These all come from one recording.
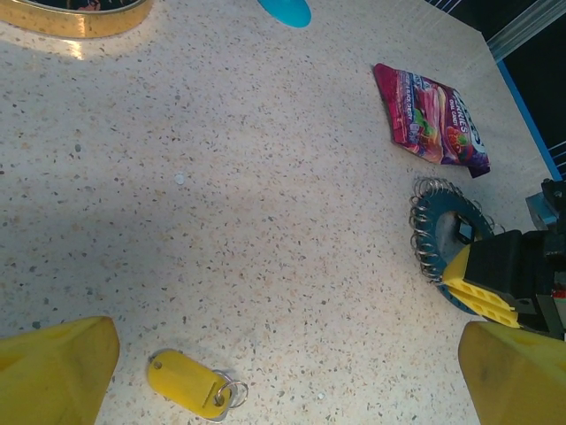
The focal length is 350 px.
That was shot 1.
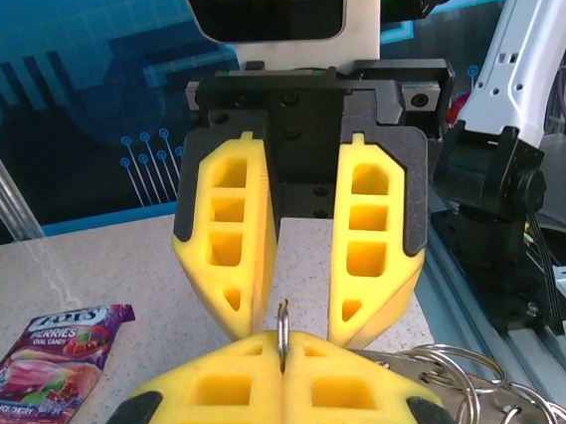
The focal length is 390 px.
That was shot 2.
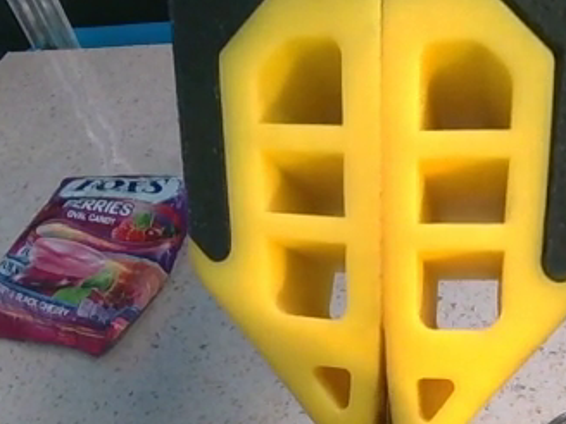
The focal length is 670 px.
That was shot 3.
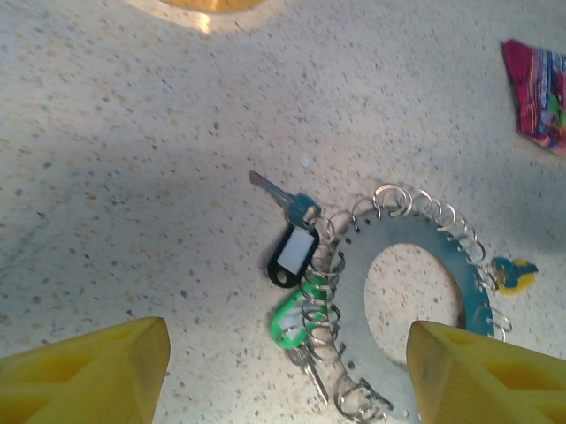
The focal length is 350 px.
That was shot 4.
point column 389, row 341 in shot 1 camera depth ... 27 cm.
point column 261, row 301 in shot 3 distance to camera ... 9 cm.
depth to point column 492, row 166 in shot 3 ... 8 cm.
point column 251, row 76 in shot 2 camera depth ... 14 cm.
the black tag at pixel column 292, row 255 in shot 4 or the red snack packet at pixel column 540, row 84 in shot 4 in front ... The black tag.
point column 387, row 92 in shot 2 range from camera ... 13 cm.
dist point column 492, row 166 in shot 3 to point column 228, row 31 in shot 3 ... 4 cm.
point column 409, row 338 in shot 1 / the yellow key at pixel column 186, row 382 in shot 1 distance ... 19 cm.
